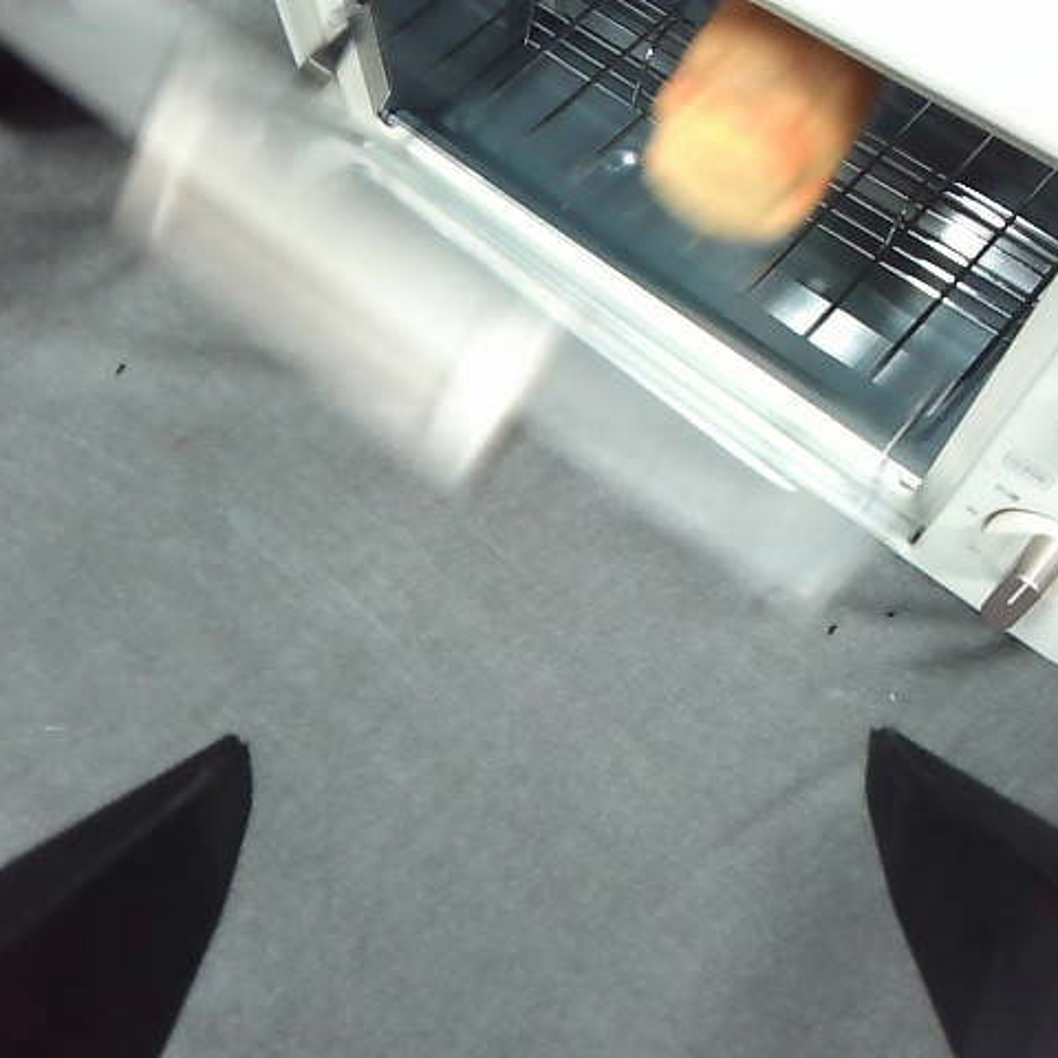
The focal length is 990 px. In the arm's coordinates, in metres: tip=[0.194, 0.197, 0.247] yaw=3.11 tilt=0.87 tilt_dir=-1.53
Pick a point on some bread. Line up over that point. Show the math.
Bread: pixel (763, 109)
Spot straight below the gripper: (615, 948)
Offset right in the image ≈ 0.048 m
Offset up in the image ≈ 0.190 m
Image right, in the arm's axes = (cos(yaw), sin(yaw)) = (cos(3.11), sin(3.11)) = (-1.000, 0.032)
Image up, in the arm's axes = (-sin(yaw), cos(yaw)) = (-0.032, -1.000)
Move = offset right * image right + offset up * image up = 0.048 * (-1.000, 0.032) + 0.190 * (-0.032, -1.000) = (-0.054, -0.188) m
Goal = tip + move = (0.194, 0.197) + (-0.054, -0.188) = (0.140, 0.009) m
Distance to move = sqrt((-0.054)^2 + (-0.188)^2) = 0.196 m
Already lined up (within 0.02 m)? 0.196 >= 0.02, so no
